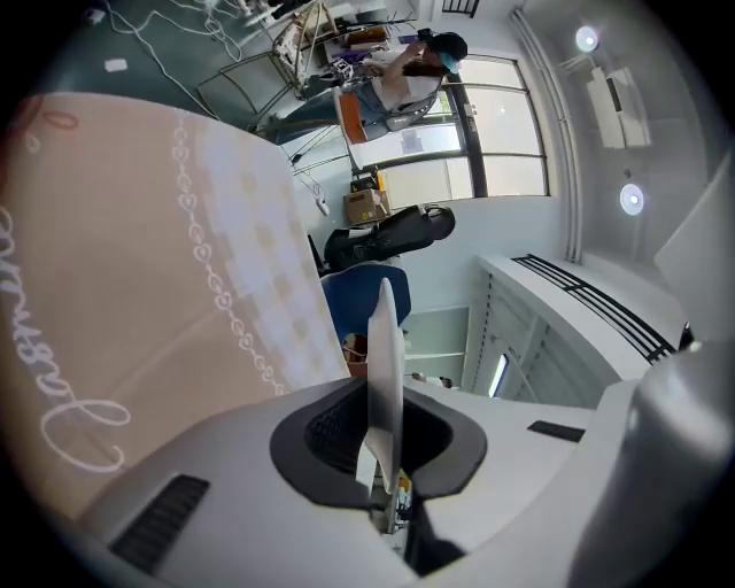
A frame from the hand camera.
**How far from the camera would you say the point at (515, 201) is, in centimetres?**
252.6 cm

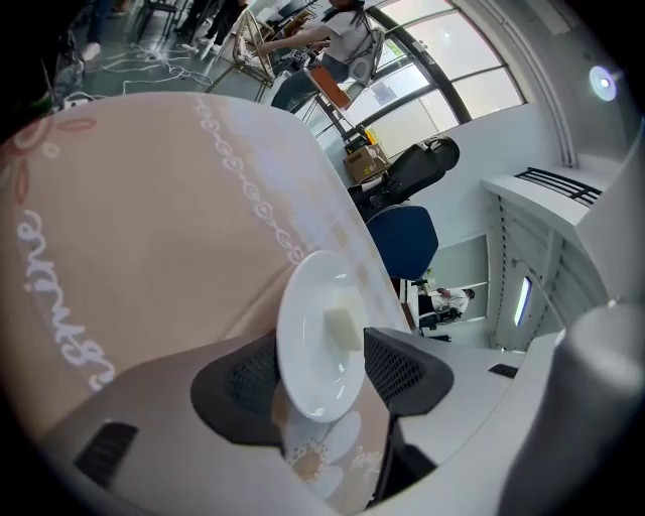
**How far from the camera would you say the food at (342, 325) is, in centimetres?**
14.2 cm

